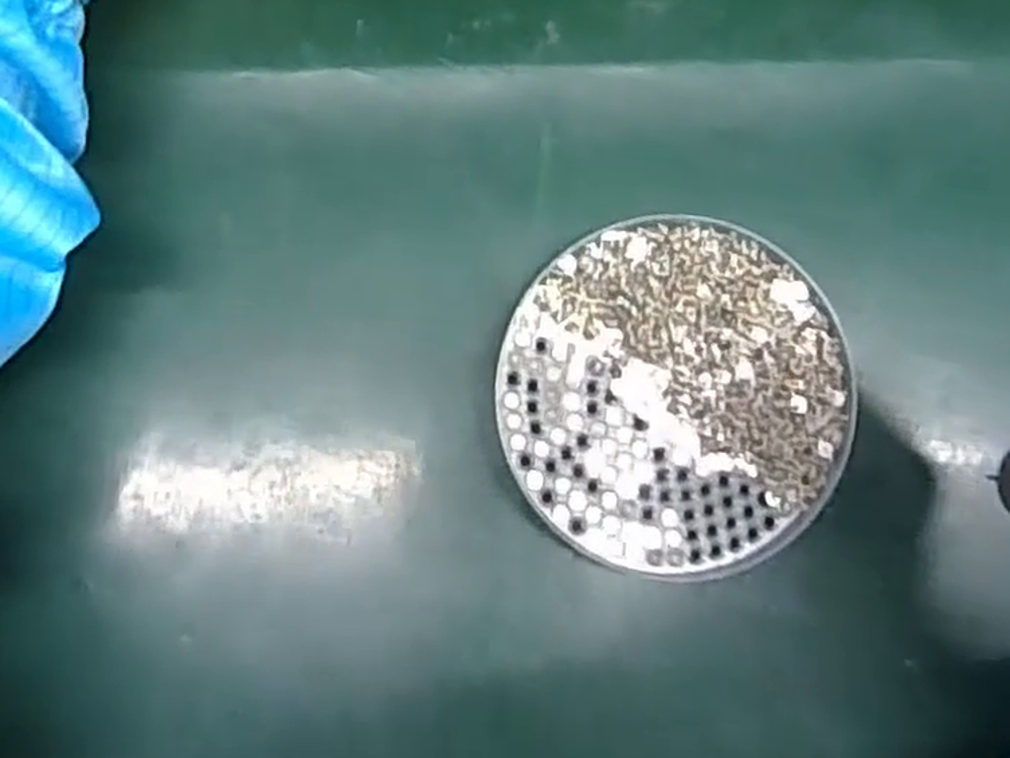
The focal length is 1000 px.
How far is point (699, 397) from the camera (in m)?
0.318
